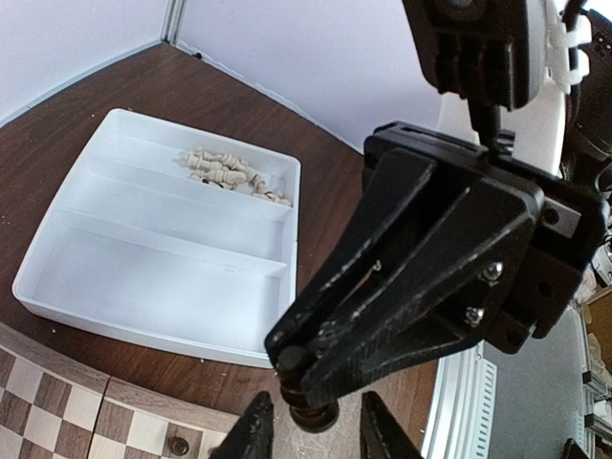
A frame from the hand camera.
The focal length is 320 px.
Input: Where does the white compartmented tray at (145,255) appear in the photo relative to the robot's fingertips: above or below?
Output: The white compartmented tray at (145,255) appears above the robot's fingertips in the photo.
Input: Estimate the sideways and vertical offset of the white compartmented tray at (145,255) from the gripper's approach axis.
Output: To line the gripper up with the white compartmented tray at (145,255) in its own frame, it should move 181 mm to the left and 57 mm down.
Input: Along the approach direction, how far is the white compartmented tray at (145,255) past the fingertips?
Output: The white compartmented tray at (145,255) is 209 mm ahead.
